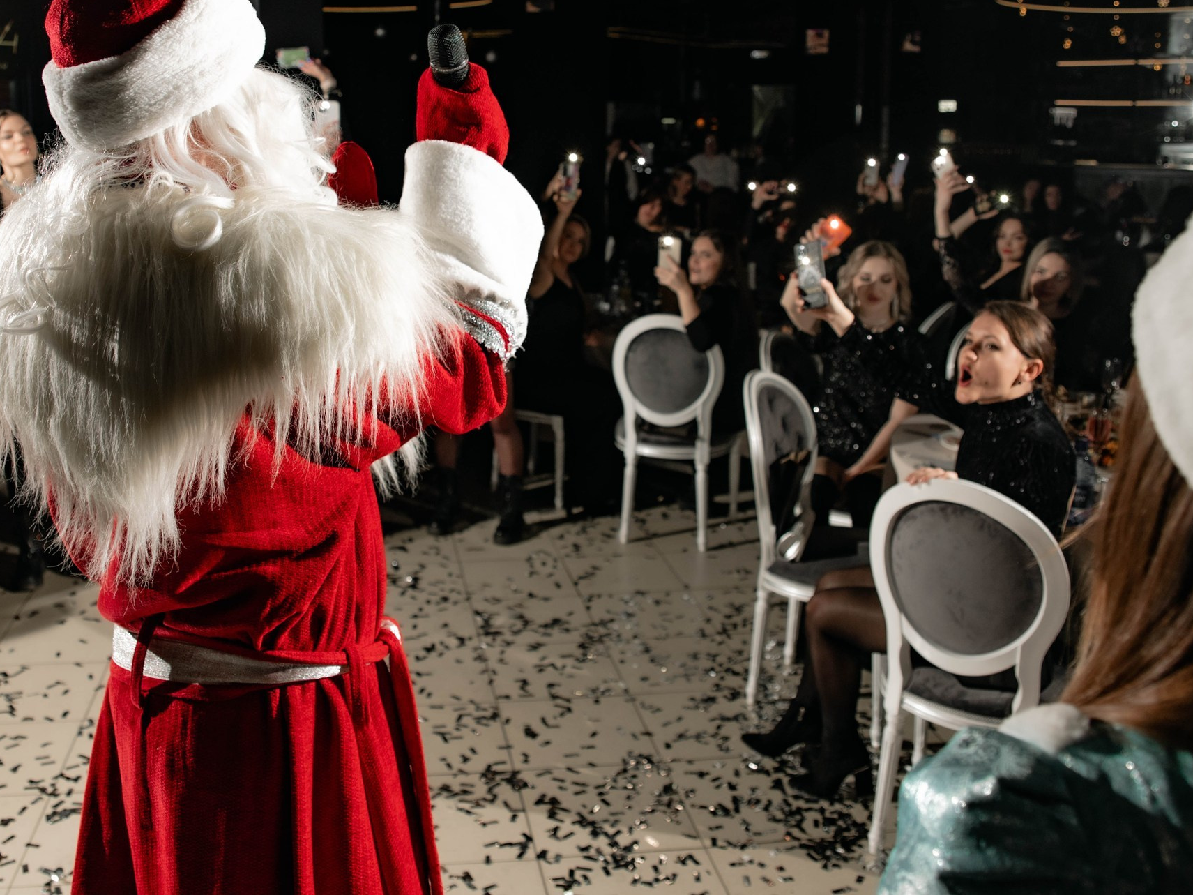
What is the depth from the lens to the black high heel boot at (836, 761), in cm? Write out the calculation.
Opposite edges: (790, 780), (872, 780)
True size across the line of sight ≈ 21.4 cm
Size in pixels = 872 - 790 = 82 px
Focal length ≈ 1190 px
Depth = focal length · true size / size in pixels = 1190 · 21.4 / 82 = 310.6 cm
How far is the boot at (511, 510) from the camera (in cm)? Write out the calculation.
Opposite edges: (517, 475), (508, 544)
True size across the line of sight ≈ 30.0 cm
Size in pixels = √((517 - 508)² + (544 - 475)²) = 70 px
Depth = focal length · true size / size in pixels = 1190 · 30.0 / 70 = 510.0 cm
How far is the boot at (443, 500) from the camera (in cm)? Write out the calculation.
Opposite edges: (450, 467), (443, 535)
True size across the line of sight ≈ 29.6 cm
Size in pixels = √((450 - 443)² + (535 - 467)²) = 68 px
Depth = focal length · true size / size in pixels = 1190 · 29.6 / 68 = 518.0 cm
